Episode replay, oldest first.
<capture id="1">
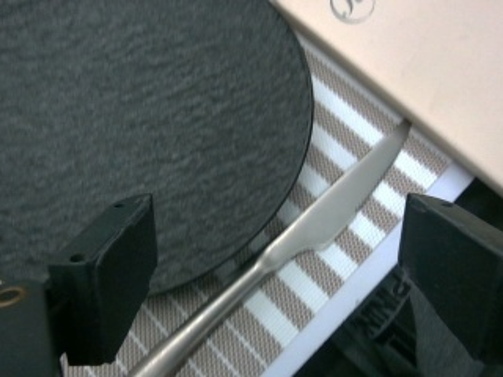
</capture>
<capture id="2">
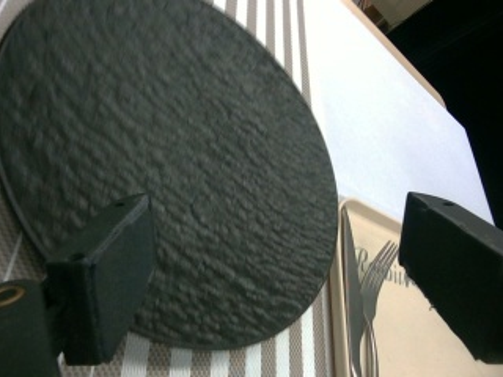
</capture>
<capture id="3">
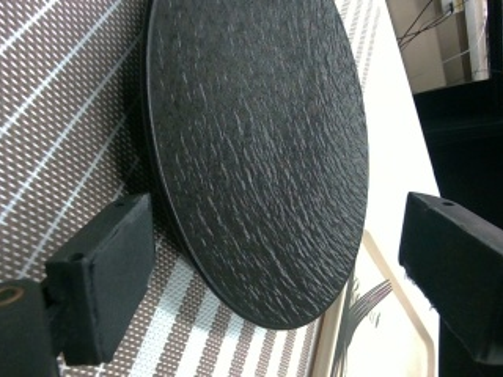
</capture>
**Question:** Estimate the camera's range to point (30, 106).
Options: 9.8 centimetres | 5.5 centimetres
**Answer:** 9.8 centimetres

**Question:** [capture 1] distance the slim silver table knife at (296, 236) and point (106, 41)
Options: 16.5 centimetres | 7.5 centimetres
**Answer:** 16.5 centimetres

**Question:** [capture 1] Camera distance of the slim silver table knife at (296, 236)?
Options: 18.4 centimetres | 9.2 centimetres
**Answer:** 18.4 centimetres

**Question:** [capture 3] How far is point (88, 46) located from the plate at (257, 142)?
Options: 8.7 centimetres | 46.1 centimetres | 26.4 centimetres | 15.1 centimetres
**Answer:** 8.7 centimetres

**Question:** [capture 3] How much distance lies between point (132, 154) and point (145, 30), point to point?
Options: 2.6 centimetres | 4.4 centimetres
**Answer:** 4.4 centimetres

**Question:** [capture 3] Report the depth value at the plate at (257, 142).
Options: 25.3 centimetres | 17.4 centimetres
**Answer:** 17.4 centimetres

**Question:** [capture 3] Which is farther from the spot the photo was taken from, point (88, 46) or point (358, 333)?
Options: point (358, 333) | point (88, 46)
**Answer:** point (358, 333)

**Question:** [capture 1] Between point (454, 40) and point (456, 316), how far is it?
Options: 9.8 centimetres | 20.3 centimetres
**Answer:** 20.3 centimetres

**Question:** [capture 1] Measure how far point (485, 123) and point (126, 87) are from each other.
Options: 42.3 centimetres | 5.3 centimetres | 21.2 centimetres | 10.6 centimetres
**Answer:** 21.2 centimetres

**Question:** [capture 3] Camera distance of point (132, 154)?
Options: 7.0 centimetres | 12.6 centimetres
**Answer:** 12.6 centimetres

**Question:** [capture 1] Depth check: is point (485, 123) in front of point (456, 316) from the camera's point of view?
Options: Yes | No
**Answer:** No

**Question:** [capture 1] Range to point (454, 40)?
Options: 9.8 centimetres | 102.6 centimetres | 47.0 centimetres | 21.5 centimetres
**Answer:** 21.5 centimetres

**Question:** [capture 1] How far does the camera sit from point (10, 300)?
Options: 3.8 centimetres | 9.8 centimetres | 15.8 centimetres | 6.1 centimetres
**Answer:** 6.1 centimetres

